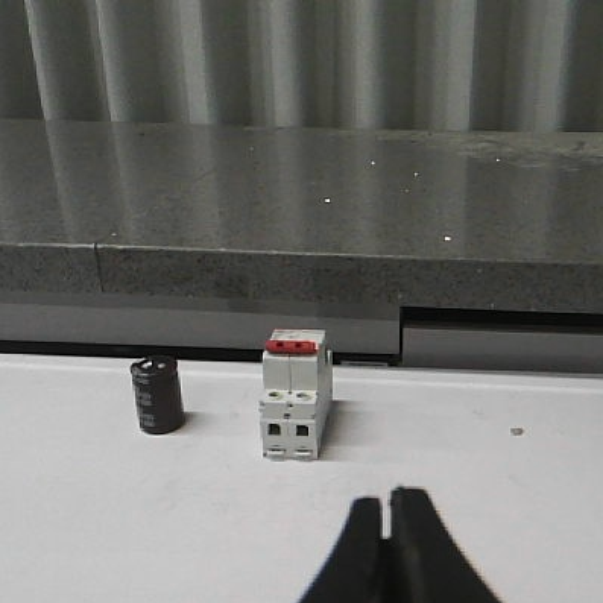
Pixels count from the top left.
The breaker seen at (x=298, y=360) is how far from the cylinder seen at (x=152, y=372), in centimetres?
10.1
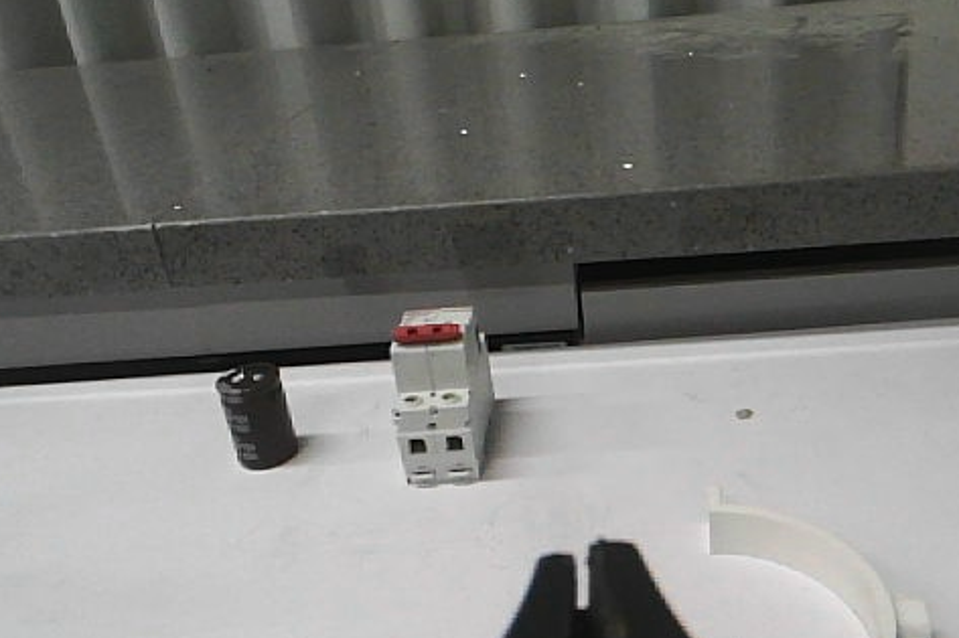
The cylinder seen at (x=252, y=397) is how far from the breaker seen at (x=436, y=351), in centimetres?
9.9
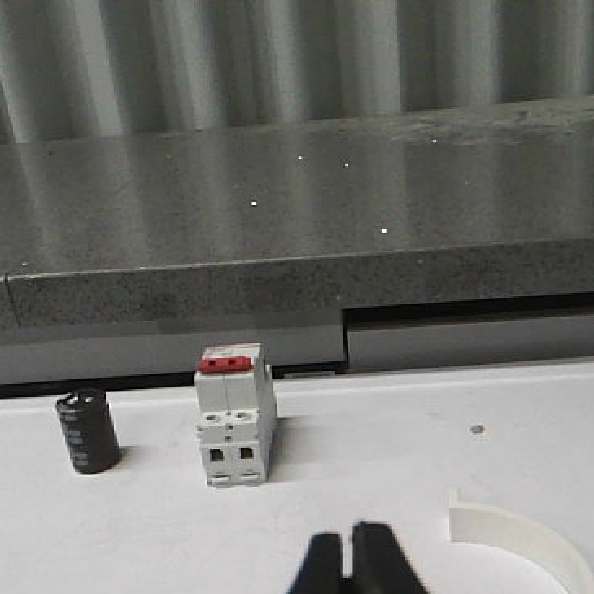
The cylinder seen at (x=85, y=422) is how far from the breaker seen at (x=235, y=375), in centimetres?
10.2
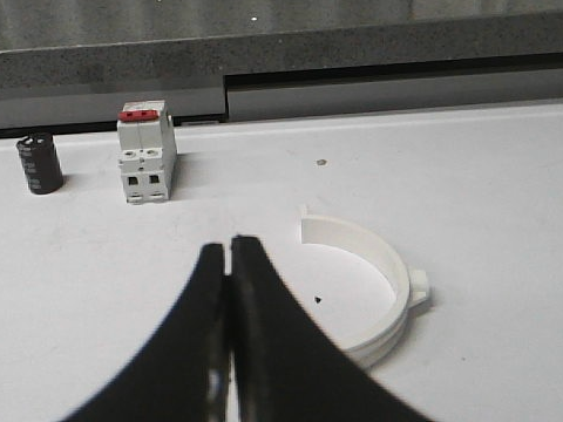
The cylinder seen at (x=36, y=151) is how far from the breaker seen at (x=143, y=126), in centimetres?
9.8
